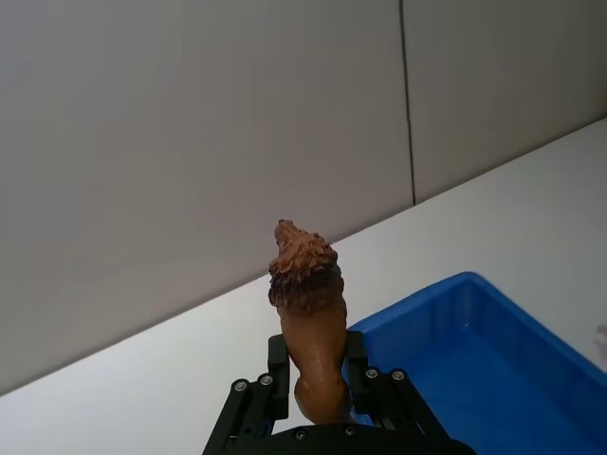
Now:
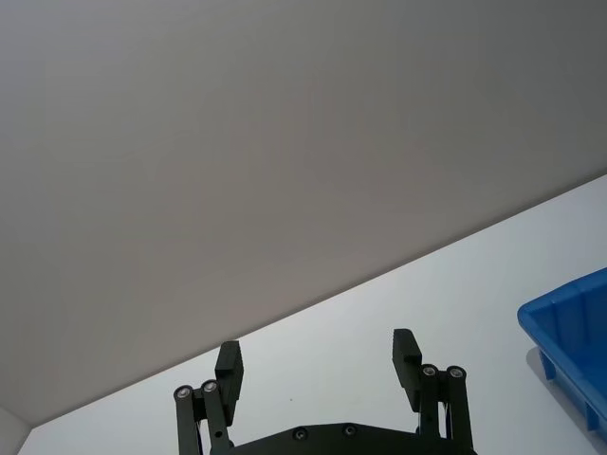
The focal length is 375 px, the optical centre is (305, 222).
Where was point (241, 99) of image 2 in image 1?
[25, 108]
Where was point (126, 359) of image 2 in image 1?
out of view
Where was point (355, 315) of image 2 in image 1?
[171, 351]
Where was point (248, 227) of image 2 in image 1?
[39, 258]
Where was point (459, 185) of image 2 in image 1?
[282, 215]
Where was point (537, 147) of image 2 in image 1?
[351, 184]
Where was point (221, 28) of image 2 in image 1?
out of view
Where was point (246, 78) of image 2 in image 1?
[31, 84]
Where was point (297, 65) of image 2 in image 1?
[102, 79]
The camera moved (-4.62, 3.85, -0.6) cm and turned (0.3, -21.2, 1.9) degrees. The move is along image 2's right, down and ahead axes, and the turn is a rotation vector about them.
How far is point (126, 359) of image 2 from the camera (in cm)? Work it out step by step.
Match in image 1: out of view, so can't triangulate
Estimated depth ≈ 51.4 cm
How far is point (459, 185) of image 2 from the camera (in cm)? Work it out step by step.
Match in image 1: (282, 215)
Lens distortion: small
With the camera's turn undone = (282, 215) rotated by (-0.3, 21.2, -1.9) degrees = (424, 215)
Shift in x = 424 - 459 = -35 px
Pixels from centre = 424 - 305 = 119 px
Depth = (focal length * move right - pixels from centre * move ahead) / shift = (375 * (-4.62) - 119 * (-0.6)) / (-35) = (-1732.5 - (-71.4)) / (-35) = -1661.1 / (-35) = 47.5 cm
